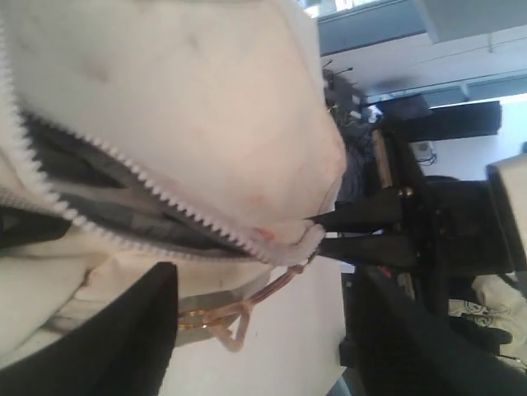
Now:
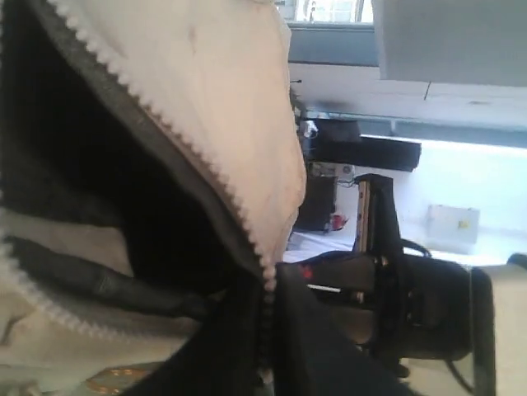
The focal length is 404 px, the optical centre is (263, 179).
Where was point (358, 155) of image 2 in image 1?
[431, 129]
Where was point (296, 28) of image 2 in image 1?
[336, 17]
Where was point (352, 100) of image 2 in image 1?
[411, 73]
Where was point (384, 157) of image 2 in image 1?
[462, 125]
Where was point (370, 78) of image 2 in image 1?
[423, 46]
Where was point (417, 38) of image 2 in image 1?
out of view
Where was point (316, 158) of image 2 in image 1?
hidden
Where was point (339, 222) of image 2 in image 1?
hidden
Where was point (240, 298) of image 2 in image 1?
on the gripper
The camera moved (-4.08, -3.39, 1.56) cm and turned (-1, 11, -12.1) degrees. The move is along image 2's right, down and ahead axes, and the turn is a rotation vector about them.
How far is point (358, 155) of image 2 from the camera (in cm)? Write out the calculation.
Match in image 1: (431, 129)
Lens distortion: small
Without the rotation = (431, 129) rotated by (1, -11, 12.1) degrees = (353, 151)
Parallax in x = 353 - 358 = -5 px, too small to triangulate
Depth: about 376.3 cm
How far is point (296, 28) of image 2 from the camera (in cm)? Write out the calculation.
Match in image 1: (336, 17)
Lens distortion: small
Without the rotation = (336, 17) rotated by (1, -11, 12.1) degrees = (291, 23)
Parallax in x = 291 - 296 = -5 px, too small to triangulate
Depth: about 238.0 cm
